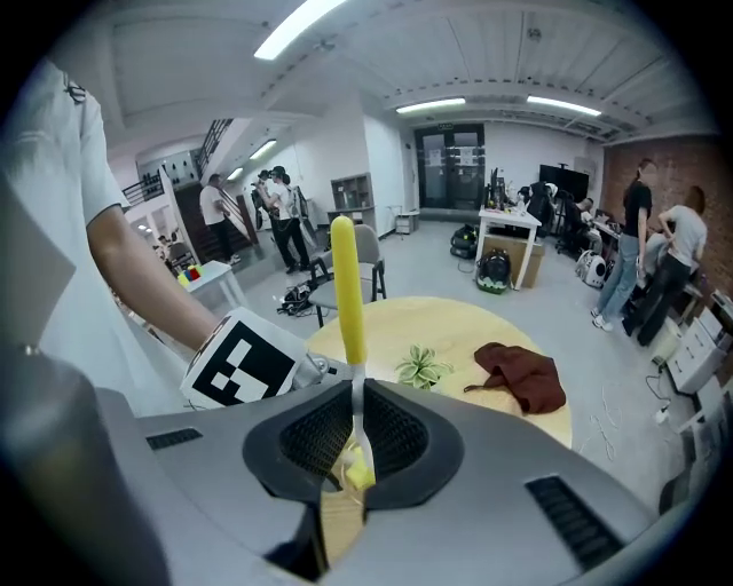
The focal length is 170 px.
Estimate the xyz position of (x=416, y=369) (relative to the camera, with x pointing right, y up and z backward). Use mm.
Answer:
(82, -115, -246)

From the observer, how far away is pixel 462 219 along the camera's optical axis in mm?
3723

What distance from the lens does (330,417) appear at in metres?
0.077

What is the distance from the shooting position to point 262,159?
3524 millimetres

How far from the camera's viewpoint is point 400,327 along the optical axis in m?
0.424

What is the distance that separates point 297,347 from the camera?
122 millimetres

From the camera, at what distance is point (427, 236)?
3.168m

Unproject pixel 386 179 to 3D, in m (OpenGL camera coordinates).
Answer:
(0.451, 2.168, -2.899)

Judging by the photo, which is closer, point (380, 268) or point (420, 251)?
point (380, 268)

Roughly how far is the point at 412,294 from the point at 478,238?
1245mm

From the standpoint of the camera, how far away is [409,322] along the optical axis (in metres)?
0.435

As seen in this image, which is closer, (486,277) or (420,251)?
(486,277)

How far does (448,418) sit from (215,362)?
124 mm

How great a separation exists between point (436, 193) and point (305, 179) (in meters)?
3.161

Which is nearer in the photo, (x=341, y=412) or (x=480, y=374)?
(x=341, y=412)

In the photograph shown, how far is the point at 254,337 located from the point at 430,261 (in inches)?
97.44

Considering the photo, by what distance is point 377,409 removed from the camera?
0.280 feet
